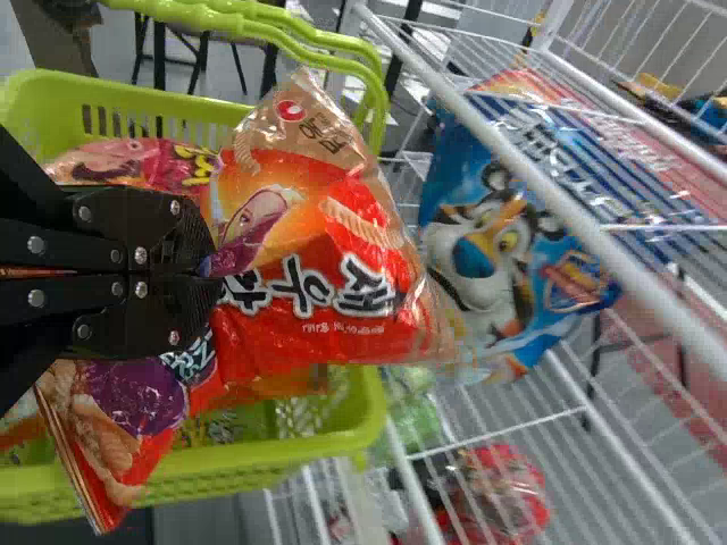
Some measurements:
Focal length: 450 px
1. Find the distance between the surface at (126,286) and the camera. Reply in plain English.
Relative to the camera, the surface at (126,286) sits at a depth of 12.6 centimeters.
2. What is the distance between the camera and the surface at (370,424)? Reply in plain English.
From the viewpoint of this photo, the surface at (370,424) is 29.5 centimeters away.
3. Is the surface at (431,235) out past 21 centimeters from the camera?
Yes
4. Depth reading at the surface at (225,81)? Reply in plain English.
The camera's distance to the surface at (225,81) comes out to 233.7 centimeters.
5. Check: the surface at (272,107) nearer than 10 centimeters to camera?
No
